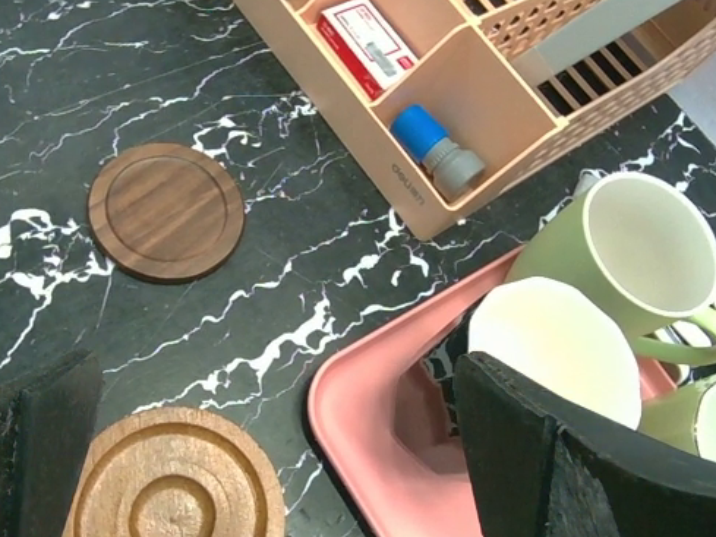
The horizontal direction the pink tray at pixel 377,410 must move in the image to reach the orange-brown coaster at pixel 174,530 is left.
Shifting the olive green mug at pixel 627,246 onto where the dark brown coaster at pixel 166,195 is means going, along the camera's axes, 10.1 in left, 1.2 in up and 0.9 in forward.
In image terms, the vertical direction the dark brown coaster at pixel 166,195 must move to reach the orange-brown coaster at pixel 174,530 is down.
